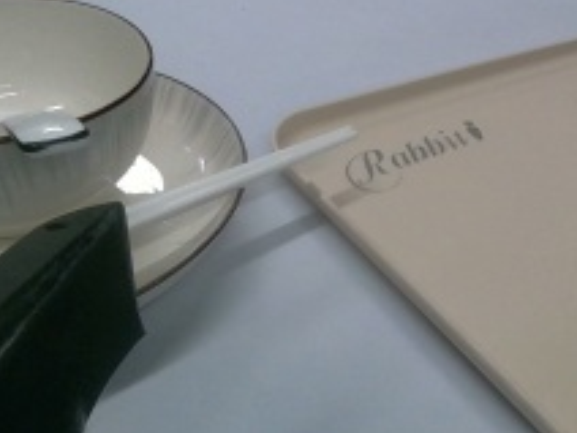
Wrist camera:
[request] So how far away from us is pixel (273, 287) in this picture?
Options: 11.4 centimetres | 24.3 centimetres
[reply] 24.3 centimetres
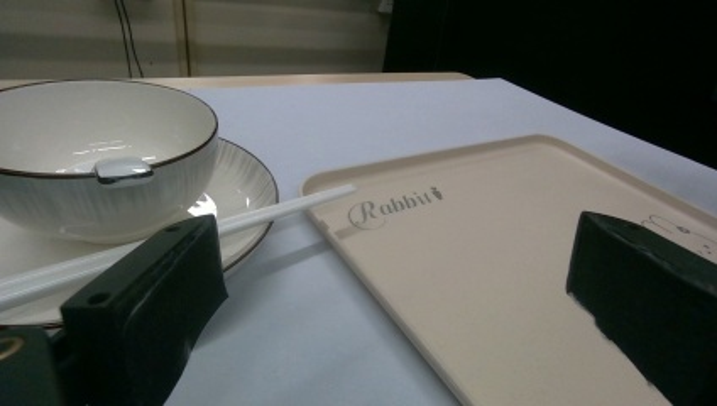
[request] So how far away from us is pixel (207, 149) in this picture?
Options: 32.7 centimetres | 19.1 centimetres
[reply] 19.1 centimetres
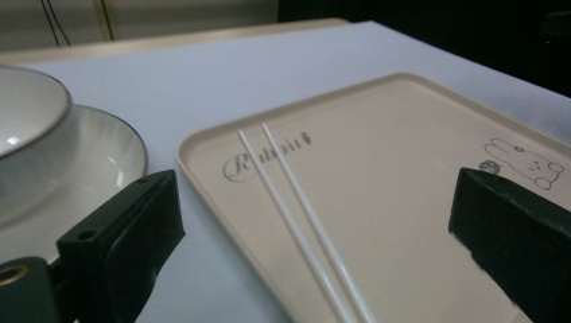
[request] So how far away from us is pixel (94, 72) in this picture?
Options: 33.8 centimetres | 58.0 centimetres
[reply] 33.8 centimetres
